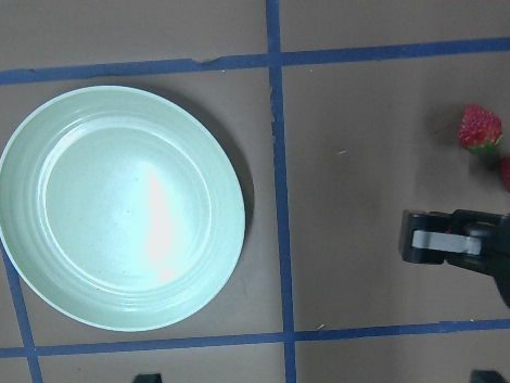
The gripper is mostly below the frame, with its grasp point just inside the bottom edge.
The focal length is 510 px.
horizontal and vertical TCP correction for the strawberry seen at (481,136): Right 135 mm, up 83 mm
horizontal and vertical TCP correction for the plate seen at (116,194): Left 151 mm, up 37 mm
TCP to the strawberry seen at (481,136) along tool axis: 248 mm
depth of the plate: 418 mm
